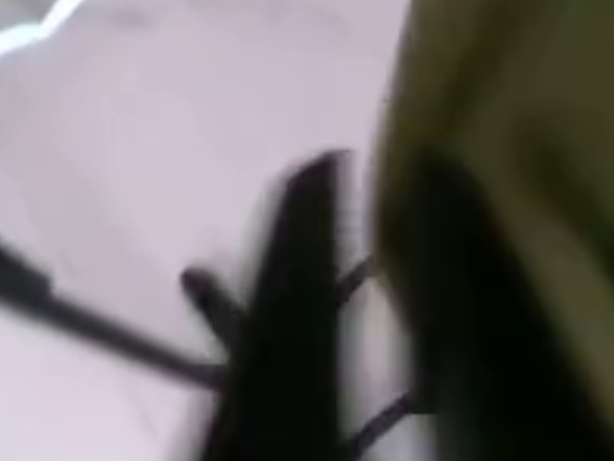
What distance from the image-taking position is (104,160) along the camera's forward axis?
128.3 centimetres

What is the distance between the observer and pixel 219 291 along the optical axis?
3.764 feet

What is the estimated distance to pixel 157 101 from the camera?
128.6cm

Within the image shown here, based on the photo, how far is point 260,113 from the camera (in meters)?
1.23

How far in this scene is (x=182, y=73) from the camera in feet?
4.22

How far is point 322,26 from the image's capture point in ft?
4.07

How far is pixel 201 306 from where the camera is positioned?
1.12 m

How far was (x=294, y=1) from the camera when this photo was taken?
126.8 centimetres

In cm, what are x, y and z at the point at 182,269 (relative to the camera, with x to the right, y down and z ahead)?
(-14.7, 4.6, 119.1)

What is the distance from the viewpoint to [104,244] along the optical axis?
123.8cm
